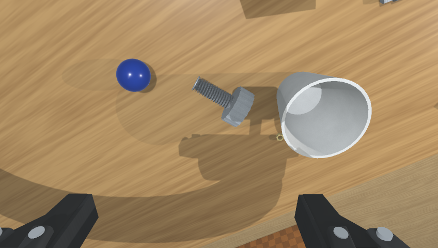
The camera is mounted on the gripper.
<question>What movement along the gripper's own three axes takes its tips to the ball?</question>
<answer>3.4 inches left, then 0.7 inches up, then 7.2 inches forward.</answer>
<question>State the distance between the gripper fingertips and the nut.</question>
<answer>9.8 inches.</answer>
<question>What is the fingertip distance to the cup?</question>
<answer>9.5 inches.</answer>
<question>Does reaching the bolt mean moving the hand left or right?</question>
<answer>Right.</answer>
